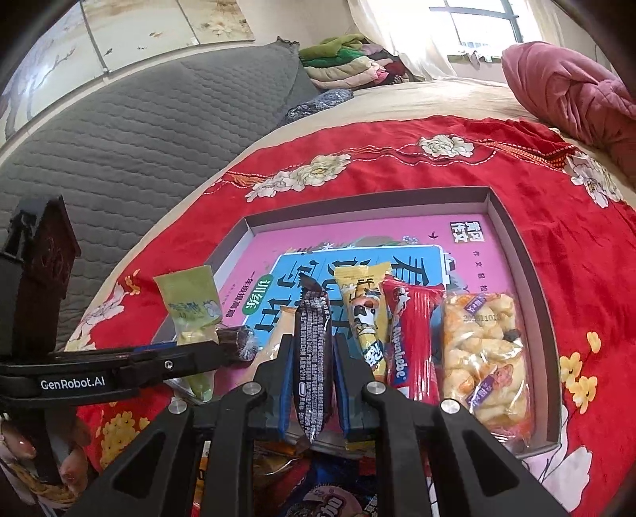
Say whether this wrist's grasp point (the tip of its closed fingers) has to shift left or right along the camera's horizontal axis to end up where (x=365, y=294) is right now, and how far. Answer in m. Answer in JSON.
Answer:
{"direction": "right", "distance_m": 0.029}

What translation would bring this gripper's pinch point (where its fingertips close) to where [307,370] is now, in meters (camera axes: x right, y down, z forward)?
(-0.004, 0.002, -0.031)

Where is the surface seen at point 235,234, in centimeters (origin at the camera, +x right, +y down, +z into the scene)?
(-10.2, -5.6, 29.7)

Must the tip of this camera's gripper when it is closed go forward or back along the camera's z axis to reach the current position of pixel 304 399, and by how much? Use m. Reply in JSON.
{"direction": "back", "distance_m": 0.038}

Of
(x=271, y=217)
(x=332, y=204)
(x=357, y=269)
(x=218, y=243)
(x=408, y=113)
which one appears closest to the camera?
(x=357, y=269)

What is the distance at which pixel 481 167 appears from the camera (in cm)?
24.6

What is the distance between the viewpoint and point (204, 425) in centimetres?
6.0

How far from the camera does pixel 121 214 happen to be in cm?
51.0

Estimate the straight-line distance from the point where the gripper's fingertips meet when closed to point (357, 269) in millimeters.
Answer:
62

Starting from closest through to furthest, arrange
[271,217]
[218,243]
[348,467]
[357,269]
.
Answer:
[348,467] → [357,269] → [271,217] → [218,243]

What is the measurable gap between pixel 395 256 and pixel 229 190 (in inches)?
16.61

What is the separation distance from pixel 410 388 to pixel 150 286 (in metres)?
0.375

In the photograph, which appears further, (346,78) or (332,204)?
(346,78)

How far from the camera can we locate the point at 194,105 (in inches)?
26.25

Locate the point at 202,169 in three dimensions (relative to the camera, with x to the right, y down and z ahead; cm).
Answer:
(-39.4, -38.4, 73.2)

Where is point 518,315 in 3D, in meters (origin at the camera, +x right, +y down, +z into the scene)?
(0.136, 0.025, 0.120)

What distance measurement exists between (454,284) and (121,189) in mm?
785

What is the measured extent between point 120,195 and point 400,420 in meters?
0.778

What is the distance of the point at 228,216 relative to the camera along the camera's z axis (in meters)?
0.398

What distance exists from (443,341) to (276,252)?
0.204 m

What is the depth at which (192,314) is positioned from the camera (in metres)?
0.146

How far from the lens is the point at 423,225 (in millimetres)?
219

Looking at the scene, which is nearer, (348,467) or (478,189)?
(348,467)

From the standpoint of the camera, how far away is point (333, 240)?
0.251 m

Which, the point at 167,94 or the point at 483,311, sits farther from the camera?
the point at 167,94

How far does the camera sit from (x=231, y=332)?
0.563ft

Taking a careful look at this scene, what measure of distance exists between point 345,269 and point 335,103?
123.5 centimetres
